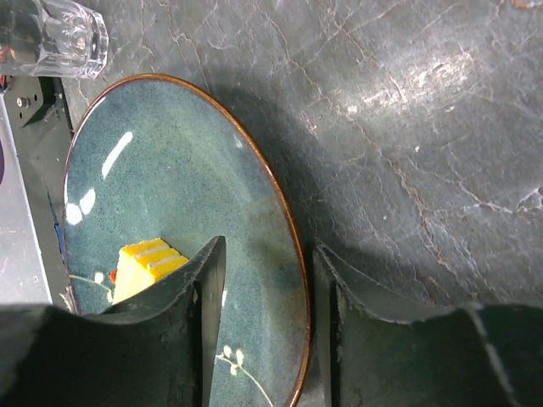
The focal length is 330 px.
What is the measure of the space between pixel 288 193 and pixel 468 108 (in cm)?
8.0

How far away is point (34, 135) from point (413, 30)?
341 millimetres

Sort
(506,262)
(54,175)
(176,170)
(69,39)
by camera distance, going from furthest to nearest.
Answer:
(54,175)
(69,39)
(176,170)
(506,262)

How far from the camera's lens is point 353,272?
101mm

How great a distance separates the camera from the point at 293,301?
0.142 meters

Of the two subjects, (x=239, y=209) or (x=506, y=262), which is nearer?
(x=506, y=262)

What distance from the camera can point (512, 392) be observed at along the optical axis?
0.096ft

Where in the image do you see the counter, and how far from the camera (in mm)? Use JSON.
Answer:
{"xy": [424, 127], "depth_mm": 120}

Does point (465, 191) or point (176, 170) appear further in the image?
point (176, 170)

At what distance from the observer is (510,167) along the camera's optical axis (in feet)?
0.350

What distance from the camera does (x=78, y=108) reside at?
10.51 inches

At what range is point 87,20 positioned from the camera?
22.1 cm

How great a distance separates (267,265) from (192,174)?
65mm

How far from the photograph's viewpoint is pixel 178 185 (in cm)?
18.6

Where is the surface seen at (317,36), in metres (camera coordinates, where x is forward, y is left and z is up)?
(0.140, -0.020, 0.071)

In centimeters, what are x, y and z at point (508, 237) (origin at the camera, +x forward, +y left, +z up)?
(10.9, -7.9, -1.1)

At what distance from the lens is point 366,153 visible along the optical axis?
13.4cm

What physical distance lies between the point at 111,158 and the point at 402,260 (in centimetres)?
18.1
